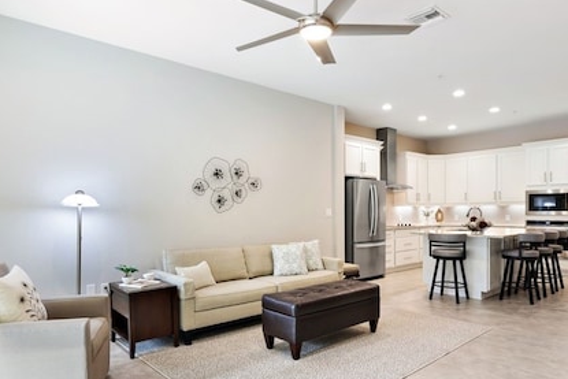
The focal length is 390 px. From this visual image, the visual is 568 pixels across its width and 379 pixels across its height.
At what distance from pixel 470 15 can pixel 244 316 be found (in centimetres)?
367

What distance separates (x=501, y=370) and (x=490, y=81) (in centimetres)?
403

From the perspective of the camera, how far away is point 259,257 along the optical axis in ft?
16.7

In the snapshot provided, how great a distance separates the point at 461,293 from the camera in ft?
18.7

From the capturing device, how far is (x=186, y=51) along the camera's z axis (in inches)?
178

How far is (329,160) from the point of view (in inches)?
265

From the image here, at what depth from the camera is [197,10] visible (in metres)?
3.61

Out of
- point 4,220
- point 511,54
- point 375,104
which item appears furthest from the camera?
point 375,104

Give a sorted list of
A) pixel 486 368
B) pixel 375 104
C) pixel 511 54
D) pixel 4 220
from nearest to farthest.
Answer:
pixel 486 368 < pixel 4 220 < pixel 511 54 < pixel 375 104

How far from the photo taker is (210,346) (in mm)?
3650

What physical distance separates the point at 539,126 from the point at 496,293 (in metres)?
4.18

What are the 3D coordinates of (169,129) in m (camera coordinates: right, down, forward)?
(-1.38, -0.71, 4.75)

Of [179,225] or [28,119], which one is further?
[179,225]

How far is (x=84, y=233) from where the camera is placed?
4.02m

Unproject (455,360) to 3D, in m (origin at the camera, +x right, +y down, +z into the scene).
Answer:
(1.46, 1.47, 3.22)

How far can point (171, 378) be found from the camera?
2927 mm

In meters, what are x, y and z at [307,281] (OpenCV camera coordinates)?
(0.29, 1.14, 4.72)

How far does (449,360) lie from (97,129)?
4.11m

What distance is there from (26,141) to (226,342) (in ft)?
8.96

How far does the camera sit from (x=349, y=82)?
561cm

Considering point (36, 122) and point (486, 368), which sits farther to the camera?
point (36, 122)

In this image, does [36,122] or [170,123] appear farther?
[170,123]

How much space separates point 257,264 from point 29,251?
254 centimetres
